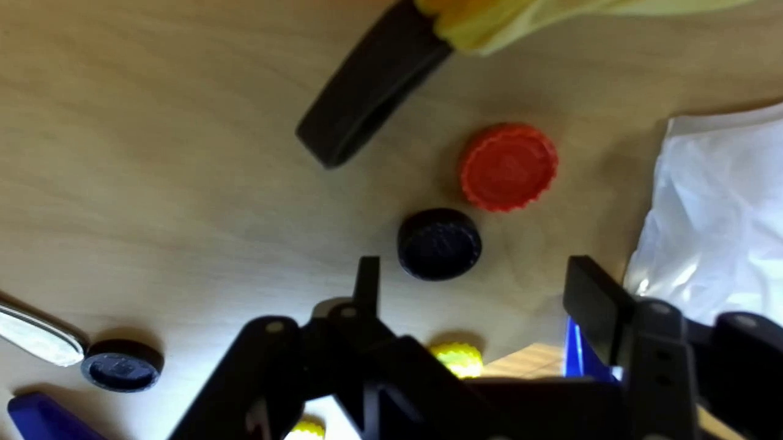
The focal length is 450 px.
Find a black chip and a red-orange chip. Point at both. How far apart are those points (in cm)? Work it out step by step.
Black chip: pixel (439, 244), depth ≈ 16.3 cm
Red-orange chip: pixel (509, 167), depth ≈ 14.7 cm
Difference across the image ≈ 3.4 cm
Depth difference = 16.3 − 14.7 = 1.6 cm
Total distance = √(difference across the image² + depth difference²) = √(3.4² + 1.6²) = 3.8 cm
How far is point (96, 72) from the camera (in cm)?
12.2
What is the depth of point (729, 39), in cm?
12.9
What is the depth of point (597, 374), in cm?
19.8
